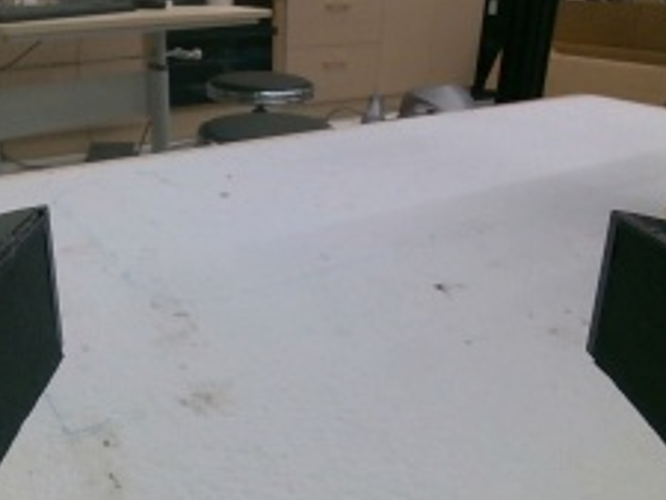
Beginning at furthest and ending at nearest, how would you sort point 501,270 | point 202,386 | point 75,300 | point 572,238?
1. point 572,238
2. point 501,270
3. point 75,300
4. point 202,386

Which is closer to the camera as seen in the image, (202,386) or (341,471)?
(341,471)

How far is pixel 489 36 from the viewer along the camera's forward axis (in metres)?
3.717

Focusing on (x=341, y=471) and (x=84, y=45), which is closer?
(x=341, y=471)

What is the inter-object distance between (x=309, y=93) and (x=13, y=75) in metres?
1.302

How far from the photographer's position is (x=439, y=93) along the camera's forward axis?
2.640 metres

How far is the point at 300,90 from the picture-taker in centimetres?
183.1

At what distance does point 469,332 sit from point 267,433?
100 millimetres

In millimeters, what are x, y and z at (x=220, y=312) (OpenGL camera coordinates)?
(-47, -25, -264)

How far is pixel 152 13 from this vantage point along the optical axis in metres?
1.543

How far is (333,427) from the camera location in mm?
207

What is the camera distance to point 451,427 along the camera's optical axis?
21.2 cm

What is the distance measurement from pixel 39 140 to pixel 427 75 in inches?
82.37

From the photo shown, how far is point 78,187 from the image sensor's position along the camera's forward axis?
38.6cm

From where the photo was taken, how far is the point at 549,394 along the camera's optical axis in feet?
0.758

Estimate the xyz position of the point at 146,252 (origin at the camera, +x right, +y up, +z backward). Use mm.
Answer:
(-92, -1, -309)

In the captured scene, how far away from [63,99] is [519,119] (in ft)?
5.164

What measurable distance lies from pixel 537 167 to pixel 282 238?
230mm

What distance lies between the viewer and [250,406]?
0.695 ft

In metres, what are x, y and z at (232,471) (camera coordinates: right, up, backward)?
(-0.029, -0.063, -0.185)

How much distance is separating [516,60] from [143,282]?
4.641ft

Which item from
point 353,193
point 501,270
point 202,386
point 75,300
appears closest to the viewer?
point 202,386

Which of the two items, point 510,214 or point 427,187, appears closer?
point 510,214
